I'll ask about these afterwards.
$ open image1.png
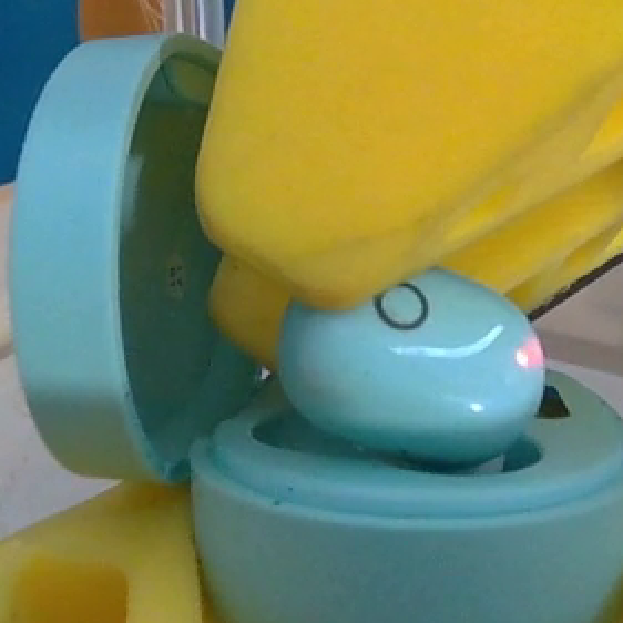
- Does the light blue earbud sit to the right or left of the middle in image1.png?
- Right.
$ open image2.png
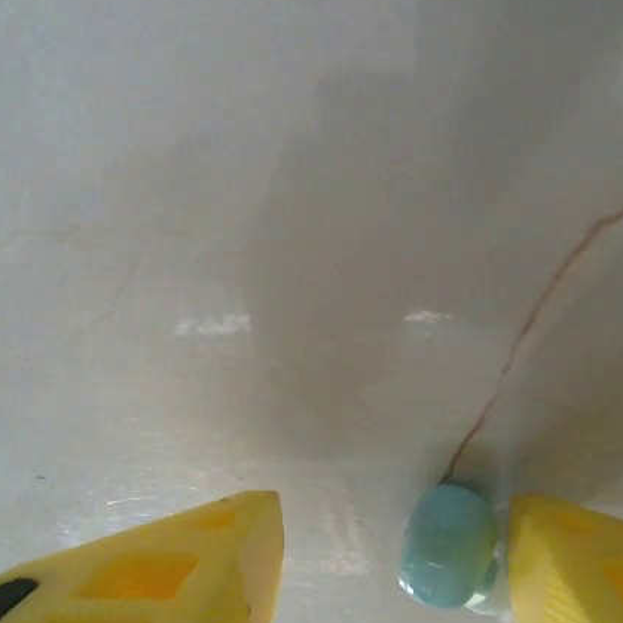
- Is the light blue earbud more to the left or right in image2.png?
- Right.
